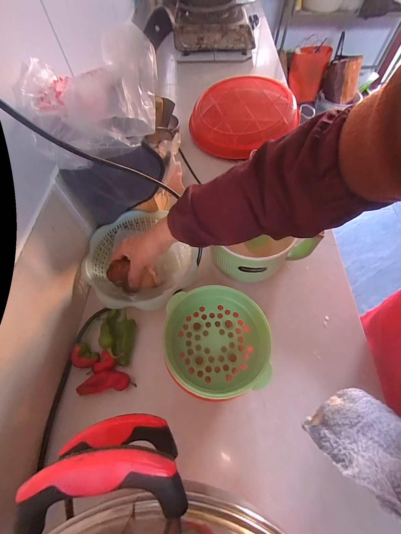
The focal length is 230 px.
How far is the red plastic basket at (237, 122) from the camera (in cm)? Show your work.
Opposite edges: (189, 117), (299, 117)
True size ≈ 35.5 cm
Size in the image = 299 − 189 = 110 px
Depth = focal length × true size / size in the image = 230 × 35.5 / 110 = 74.2 cm
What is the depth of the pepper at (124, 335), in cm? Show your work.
Opposite edges: (125, 312), (119, 365)
True size ≈ 10.5 cm
Size in the image = √((125 − 119)² + (365 − 312)²) = 53 px
Depth = focal length × true size / size in the image = 230 × 10.5 / 53 = 45.6 cm
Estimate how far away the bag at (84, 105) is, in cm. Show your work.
Opposite edges: (17, 108), (155, 57)
True size ≈ 23.3 cm
Size in the image = √((155 − 17)² + (108 − 57)²) = 147 px
Depth = focal length × true size / size in the image = 230 × 23.3 / 147 = 36.5 cm
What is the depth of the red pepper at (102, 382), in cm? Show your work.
Opposite edges: (76, 392), (135, 384)
True size ≈ 10.7 cm
Size in the image = √((135 − 76)² + (392 − 384)²) = 60 px
Depth = focal length × true size / size in the image = 230 × 10.7 / 60 = 41.0 cm
